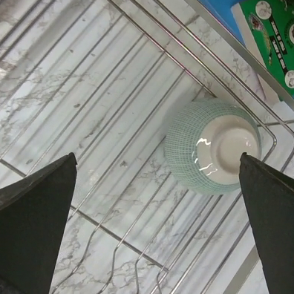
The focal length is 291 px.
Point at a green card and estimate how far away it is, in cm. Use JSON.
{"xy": [292, 27], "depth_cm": 35.6}
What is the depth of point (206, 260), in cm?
37.3
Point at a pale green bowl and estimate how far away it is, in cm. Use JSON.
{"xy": [214, 145], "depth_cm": 28.0}
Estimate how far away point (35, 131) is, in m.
0.309
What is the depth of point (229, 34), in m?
0.248
